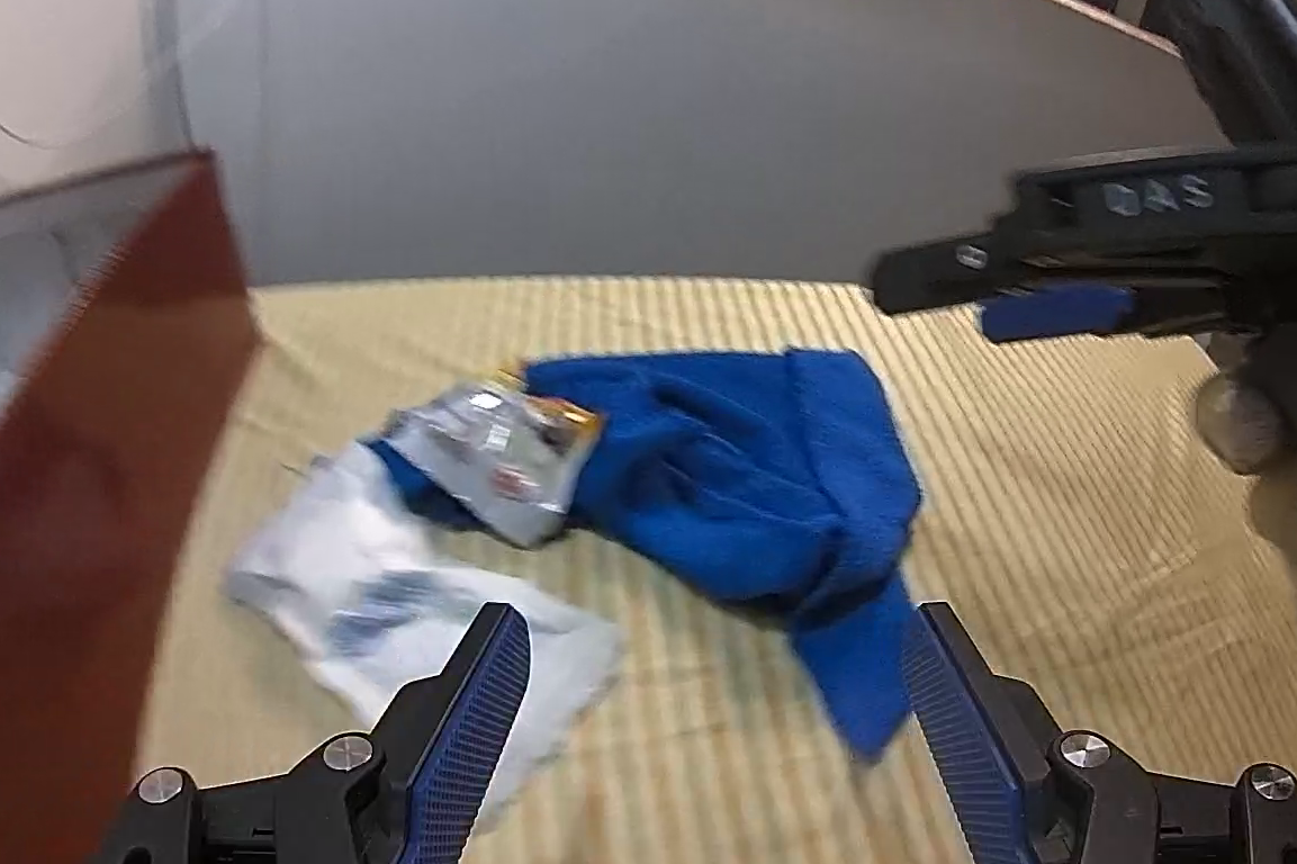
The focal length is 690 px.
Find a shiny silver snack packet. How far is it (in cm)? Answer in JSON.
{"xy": [504, 460], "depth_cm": 22.3}
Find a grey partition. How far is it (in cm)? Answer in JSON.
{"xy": [675, 113], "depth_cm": 54.8}
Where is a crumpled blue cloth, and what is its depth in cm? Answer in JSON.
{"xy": [763, 473], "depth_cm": 24.4}
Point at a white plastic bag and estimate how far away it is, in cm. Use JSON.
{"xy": [392, 597], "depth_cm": 19.2}
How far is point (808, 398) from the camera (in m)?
0.272
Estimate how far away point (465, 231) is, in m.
0.586
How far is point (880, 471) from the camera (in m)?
0.255
